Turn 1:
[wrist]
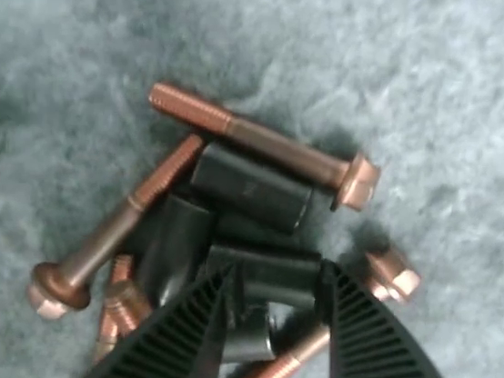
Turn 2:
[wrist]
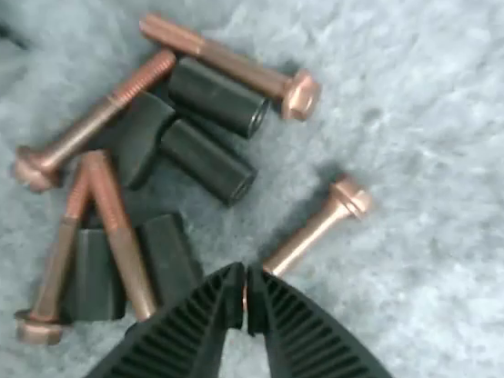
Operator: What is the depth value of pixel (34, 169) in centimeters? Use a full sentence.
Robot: Relative to the camera, pixel (34, 169) sits at a depth of 16.0 cm.
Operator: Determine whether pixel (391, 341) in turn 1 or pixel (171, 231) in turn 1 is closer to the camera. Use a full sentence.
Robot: In the depth comparison of pixel (391, 341) in turn 1 and pixel (171, 231) in turn 1, the closer one is pixel (391, 341) in turn 1.
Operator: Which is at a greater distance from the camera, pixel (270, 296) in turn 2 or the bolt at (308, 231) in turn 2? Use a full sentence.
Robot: Comparing the bolt at (308, 231) in turn 2 and pixel (270, 296) in turn 2, the more distant object is the bolt at (308, 231) in turn 2.
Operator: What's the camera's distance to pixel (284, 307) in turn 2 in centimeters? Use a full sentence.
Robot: Pixel (284, 307) in turn 2 appears at a camera distance of 11.1 cm.
